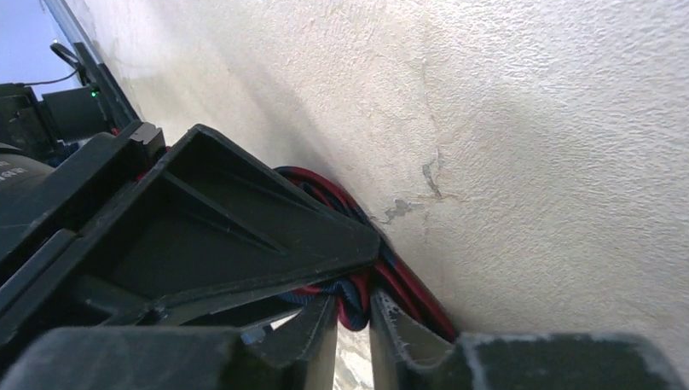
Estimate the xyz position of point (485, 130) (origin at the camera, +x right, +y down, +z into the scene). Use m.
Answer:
(0.037, -0.017, 0.097)

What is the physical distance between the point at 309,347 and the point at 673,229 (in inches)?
3.09

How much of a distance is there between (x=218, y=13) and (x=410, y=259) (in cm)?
15.3

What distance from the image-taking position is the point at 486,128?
96mm

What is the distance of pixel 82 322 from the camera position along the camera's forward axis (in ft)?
0.333

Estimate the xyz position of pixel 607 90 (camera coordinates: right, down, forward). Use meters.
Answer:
(0.053, -0.021, 0.072)

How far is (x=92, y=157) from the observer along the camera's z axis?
119 mm

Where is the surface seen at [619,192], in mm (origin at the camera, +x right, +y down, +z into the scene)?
(59, -1, 77)

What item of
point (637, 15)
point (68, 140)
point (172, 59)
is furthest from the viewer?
point (68, 140)

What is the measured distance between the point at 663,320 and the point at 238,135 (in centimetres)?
20.8

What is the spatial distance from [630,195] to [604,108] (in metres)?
0.019

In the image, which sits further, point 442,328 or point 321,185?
point 321,185

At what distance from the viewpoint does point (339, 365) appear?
0.239 m

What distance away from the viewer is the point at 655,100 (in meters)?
0.067

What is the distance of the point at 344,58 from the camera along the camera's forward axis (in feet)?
0.422

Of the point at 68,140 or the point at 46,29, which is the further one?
the point at 46,29

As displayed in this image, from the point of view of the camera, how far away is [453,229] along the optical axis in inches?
4.66

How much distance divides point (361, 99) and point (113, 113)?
17.91 inches

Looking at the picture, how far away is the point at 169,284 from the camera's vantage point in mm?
114

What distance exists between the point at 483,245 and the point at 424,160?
0.104ft

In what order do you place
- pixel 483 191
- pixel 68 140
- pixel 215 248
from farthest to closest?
pixel 68 140 > pixel 215 248 > pixel 483 191

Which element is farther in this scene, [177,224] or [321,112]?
[321,112]

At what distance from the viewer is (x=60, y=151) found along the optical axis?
17.80 inches
